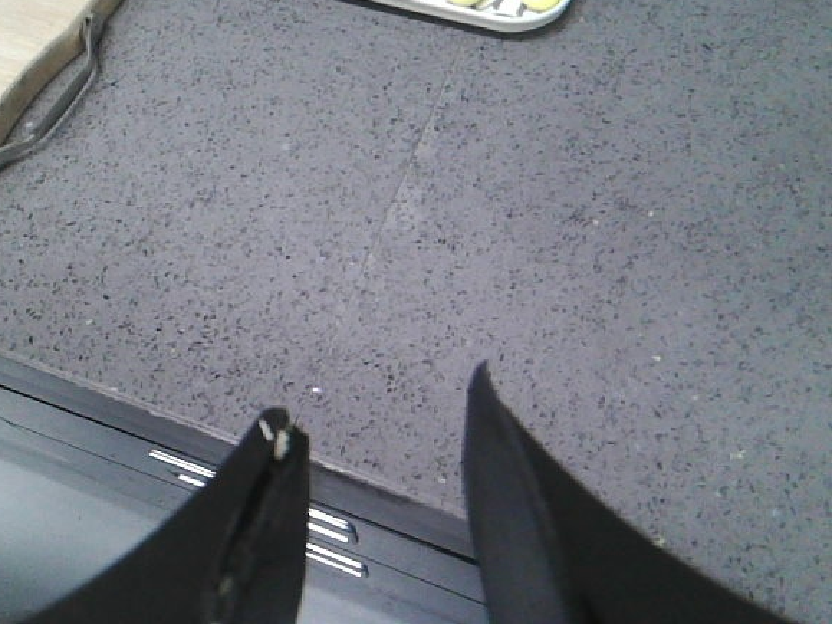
[request] Which half of the photo would you search to find the part of the wooden cutting board located at <3, 2>, right or left?
a: left b: right
[reply] a: left
[request] If this photo were flipped top to bottom, which half would the part of the wooden cutting board located at <3, 2> appear in, right or left?
a: right b: left
[reply] b: left
